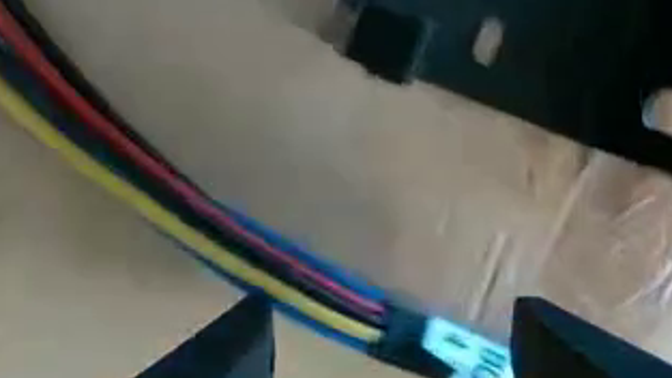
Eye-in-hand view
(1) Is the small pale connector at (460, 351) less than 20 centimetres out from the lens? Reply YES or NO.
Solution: YES.
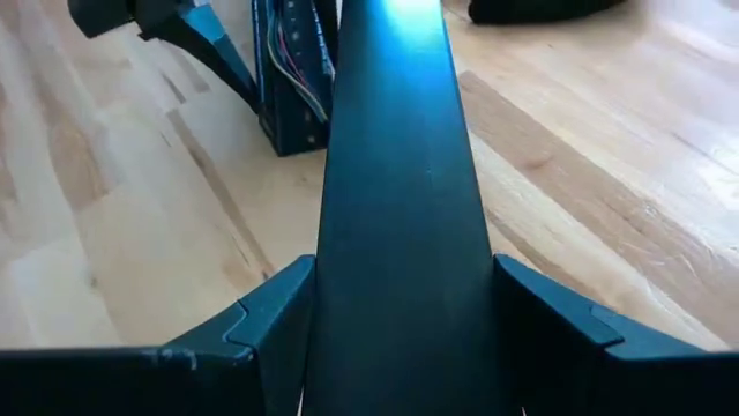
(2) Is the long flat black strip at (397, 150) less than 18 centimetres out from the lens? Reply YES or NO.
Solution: YES.
